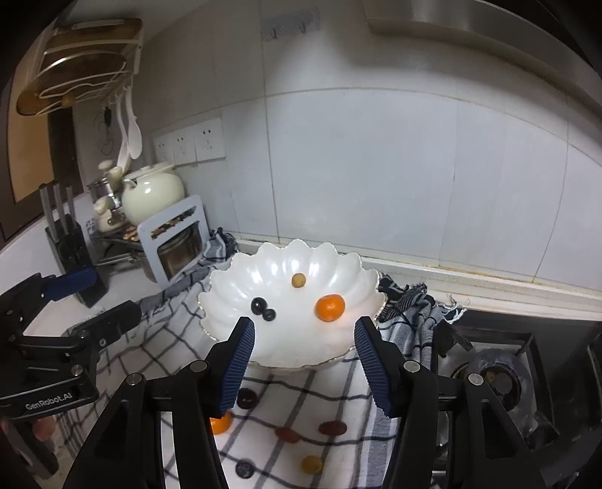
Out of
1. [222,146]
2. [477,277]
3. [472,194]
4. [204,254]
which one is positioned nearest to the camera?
[472,194]

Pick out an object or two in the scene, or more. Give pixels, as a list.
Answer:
- gas stove (500,376)

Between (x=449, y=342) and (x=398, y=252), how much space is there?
21.1cm

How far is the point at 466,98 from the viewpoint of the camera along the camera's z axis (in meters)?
0.231

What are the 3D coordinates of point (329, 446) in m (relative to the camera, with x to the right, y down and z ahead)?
(0.028, 0.212, 0.198)

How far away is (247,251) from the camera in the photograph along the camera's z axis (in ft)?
1.758

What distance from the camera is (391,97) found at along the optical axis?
11.11 inches

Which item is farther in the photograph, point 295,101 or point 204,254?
point 204,254

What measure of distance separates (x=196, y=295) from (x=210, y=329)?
158 millimetres

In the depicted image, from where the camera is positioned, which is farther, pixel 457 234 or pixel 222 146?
pixel 222 146

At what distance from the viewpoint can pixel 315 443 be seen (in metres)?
0.203

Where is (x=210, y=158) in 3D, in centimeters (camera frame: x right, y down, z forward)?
(-20.9, -22.2, 45.3)

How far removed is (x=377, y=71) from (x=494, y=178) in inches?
10.32

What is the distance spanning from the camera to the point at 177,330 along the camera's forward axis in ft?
1.165

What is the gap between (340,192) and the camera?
40.5 cm

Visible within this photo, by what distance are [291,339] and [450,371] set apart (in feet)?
0.801

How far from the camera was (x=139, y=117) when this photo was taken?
45.5 cm

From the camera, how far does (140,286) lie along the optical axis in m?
0.473
